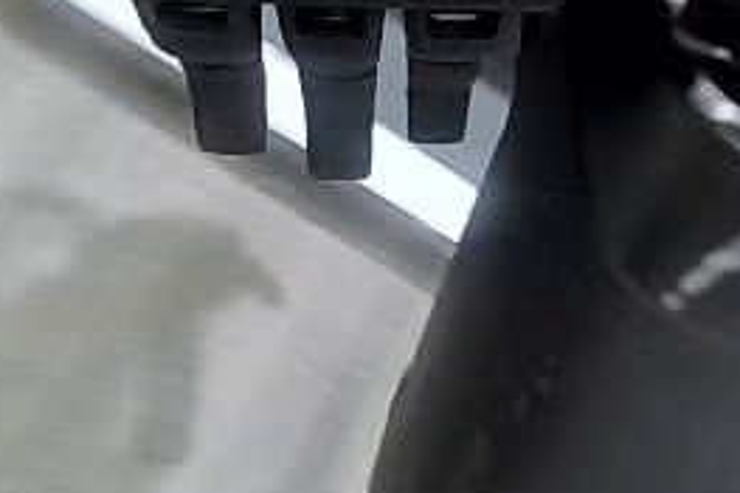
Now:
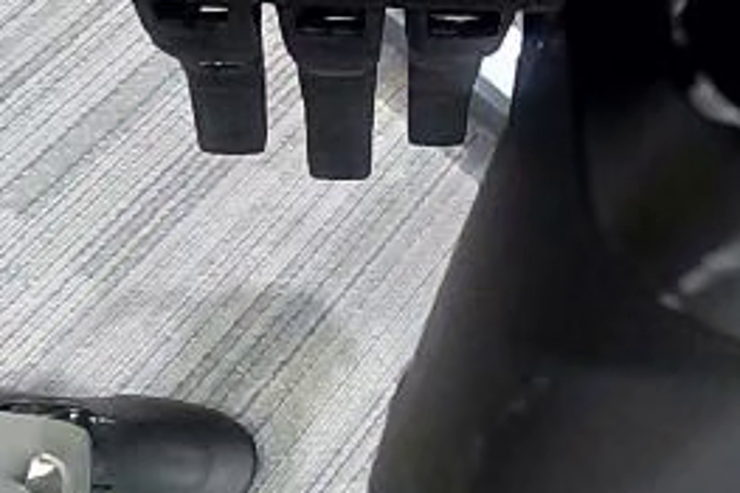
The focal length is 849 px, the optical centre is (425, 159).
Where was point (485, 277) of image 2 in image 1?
on the gripper
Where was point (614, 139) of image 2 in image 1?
on the gripper
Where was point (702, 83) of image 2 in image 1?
on the gripper
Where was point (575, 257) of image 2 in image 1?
on the gripper
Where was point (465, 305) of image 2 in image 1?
on the gripper
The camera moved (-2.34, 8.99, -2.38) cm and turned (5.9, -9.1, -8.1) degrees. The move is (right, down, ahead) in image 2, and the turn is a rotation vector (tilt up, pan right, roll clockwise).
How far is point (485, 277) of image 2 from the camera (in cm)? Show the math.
Same point in image 1: it moves with the camera, so can't triangulate
Depth by eye: about 7.8 cm
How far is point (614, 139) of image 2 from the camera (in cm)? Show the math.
Same point in image 1: it moves with the camera, so can't triangulate
Depth by eye: about 6.4 cm
